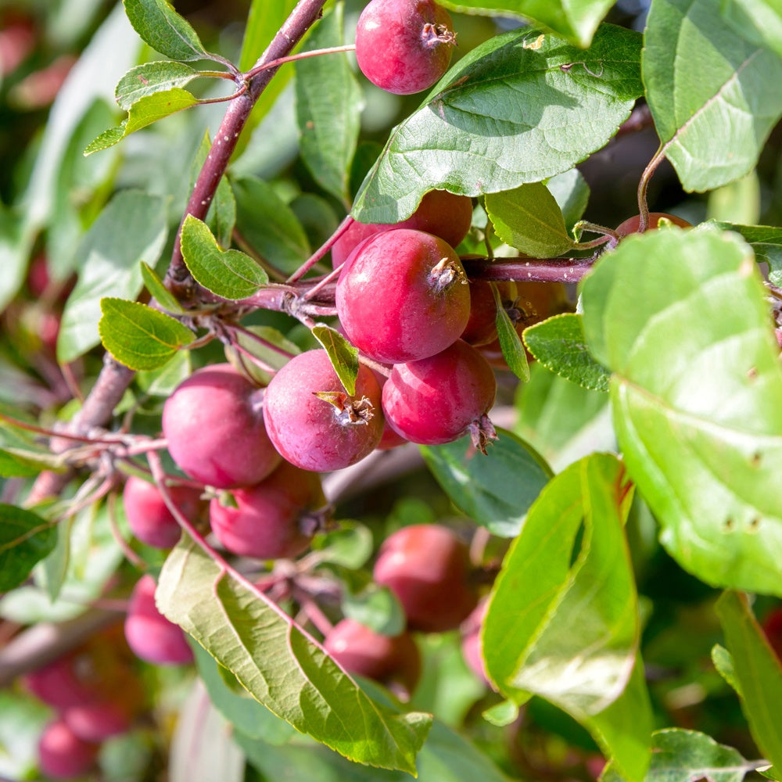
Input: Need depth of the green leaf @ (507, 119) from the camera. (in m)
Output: 0.259
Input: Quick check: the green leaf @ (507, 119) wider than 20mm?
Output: Yes
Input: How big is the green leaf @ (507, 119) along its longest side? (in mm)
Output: 67
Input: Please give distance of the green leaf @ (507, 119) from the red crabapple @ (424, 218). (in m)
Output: 0.028
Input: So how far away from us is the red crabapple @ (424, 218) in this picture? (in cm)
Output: 26.9
